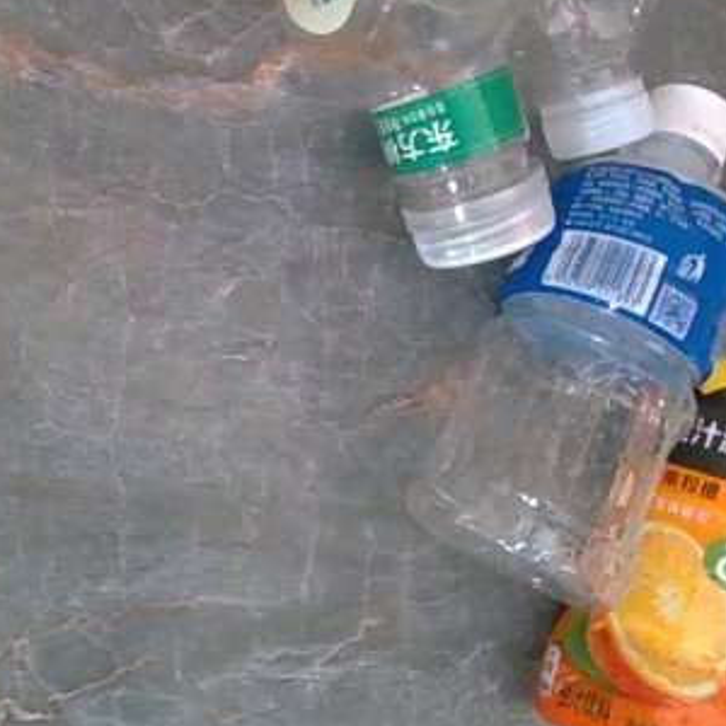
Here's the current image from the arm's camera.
Q1. Someone facing the camera is told to glance toward the blue-labelled bottle seen at (574, 407). With 12 o'clock straight ahead, should they glance nearer 9 o'clock or 3 o'clock?
A1. 9 o'clock

Q2. Is a small rightward camera yaw a good way to centre the orange juice bottle seen at (649, 678)?
A2. yes

